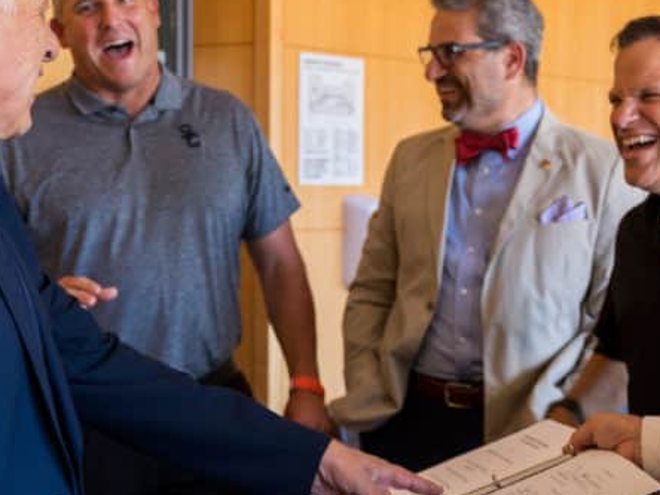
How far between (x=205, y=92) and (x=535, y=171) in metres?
0.84

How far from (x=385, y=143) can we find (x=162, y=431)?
2.71m

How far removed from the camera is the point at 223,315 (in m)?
3.62

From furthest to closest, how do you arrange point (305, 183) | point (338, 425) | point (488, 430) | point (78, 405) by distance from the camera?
point (305, 183) → point (338, 425) → point (488, 430) → point (78, 405)

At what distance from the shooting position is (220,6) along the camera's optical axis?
4.78 meters

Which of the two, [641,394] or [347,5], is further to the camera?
[347,5]

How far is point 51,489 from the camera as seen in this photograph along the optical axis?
204 cm

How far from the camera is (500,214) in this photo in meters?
3.56

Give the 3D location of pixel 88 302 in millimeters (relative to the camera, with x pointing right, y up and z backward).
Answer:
(-493, -113, -3095)

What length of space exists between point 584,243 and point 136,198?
1.05m

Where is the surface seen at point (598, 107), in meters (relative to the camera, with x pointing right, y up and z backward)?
(1.14, 0.59, -6.27)

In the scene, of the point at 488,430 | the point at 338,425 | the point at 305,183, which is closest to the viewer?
the point at 488,430

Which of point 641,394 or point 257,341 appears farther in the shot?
point 257,341

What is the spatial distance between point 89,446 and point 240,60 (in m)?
1.69

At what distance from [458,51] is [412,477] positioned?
1386 millimetres

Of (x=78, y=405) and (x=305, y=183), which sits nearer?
(x=78, y=405)

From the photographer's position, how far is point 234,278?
3682 millimetres

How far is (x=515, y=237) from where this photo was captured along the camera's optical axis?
3.46m

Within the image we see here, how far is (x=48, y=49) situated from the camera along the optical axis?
7.30 feet

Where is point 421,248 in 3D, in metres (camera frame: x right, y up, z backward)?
(0.22, 0.00, -3.63)

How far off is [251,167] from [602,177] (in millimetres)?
860

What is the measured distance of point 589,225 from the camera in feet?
11.4

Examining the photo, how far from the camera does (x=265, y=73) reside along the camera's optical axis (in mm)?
4667
